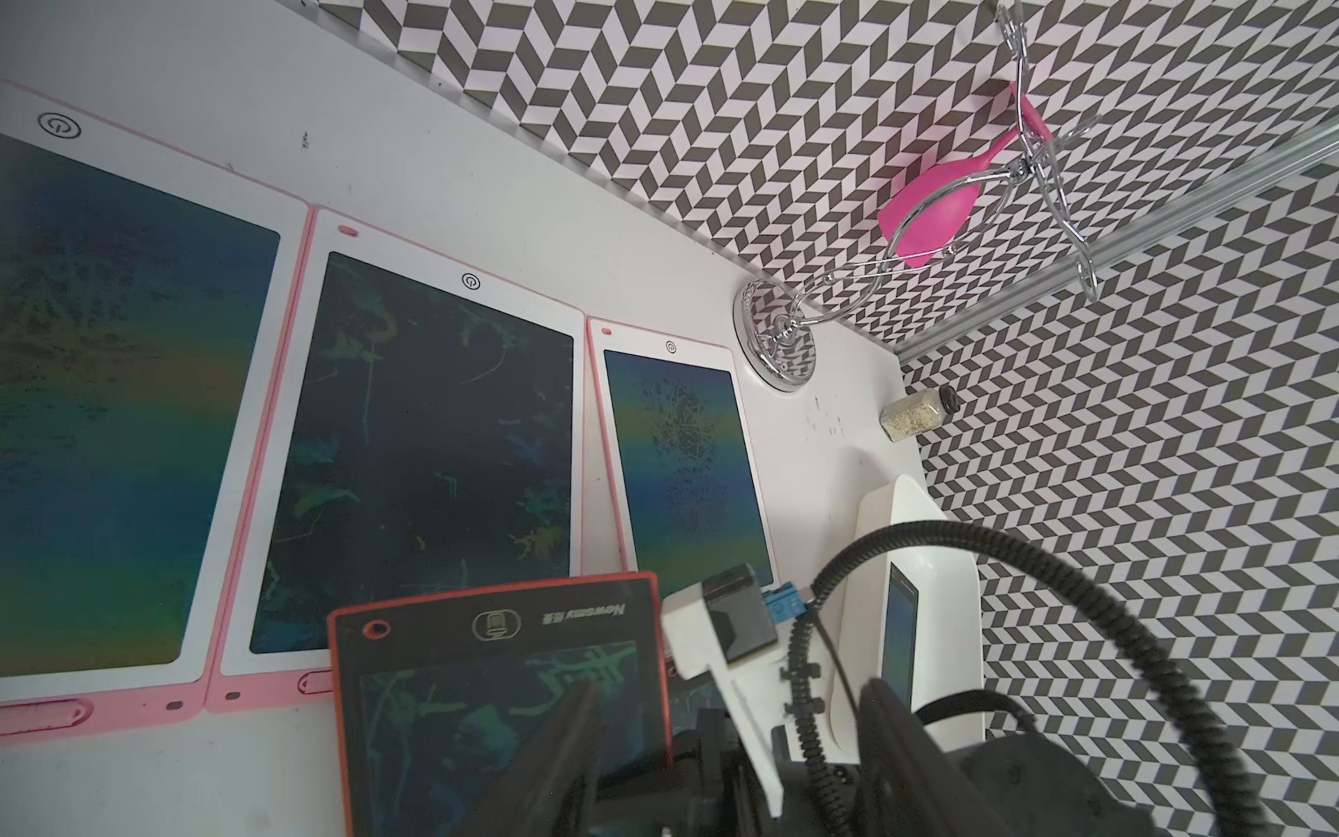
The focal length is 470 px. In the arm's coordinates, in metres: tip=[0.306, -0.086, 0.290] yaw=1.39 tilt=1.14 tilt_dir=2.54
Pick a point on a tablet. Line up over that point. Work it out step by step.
Tablet: pixel (671, 416)
Where the gripper would land: (452, 717)
Offset right in the image ≈ 0.177 m
Offset up in the image ≈ 0.256 m
Image right, in the arm's axes = (cos(yaw), sin(yaw)) = (cos(1.39), sin(1.39)) = (0.180, 0.984)
Image up, in the arm's axes = (-sin(yaw), cos(yaw)) = (-0.984, 0.180)
Move = offset right × image right + offset up × image up = 0.177 × (0.180, 0.984) + 0.256 × (-0.984, 0.180) = (-0.220, 0.220) m
Target = tip + move = (0.306, -0.086) + (-0.220, 0.220) = (0.086, 0.134) m
Distance to move = √((-0.220)² + 0.220²) = 0.311 m
Lined up before the move (within 0.02 m)? 0.311 ≥ 0.02, so no
